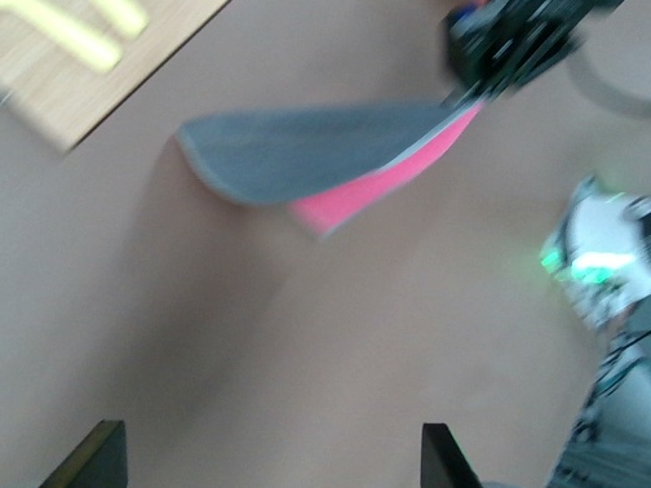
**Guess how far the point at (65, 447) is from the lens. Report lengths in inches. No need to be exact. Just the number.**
19

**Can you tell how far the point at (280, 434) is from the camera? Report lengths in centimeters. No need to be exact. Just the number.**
60

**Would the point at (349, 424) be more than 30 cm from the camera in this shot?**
yes

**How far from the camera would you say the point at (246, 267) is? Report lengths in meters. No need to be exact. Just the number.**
0.58

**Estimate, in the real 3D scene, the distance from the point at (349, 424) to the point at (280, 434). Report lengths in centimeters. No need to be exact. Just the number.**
10

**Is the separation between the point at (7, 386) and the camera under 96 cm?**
yes

